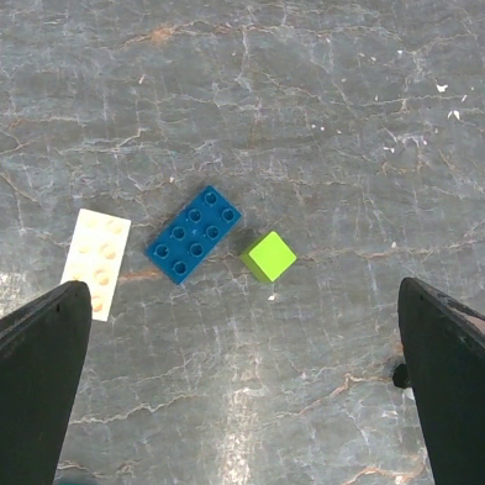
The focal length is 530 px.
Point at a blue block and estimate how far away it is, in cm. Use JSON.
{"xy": [184, 243], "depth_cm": 35.1}
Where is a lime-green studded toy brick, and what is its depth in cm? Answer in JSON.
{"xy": [268, 258], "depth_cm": 35.0}
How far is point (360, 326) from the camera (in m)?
0.39
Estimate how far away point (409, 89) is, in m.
0.43
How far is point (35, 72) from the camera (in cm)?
34.5
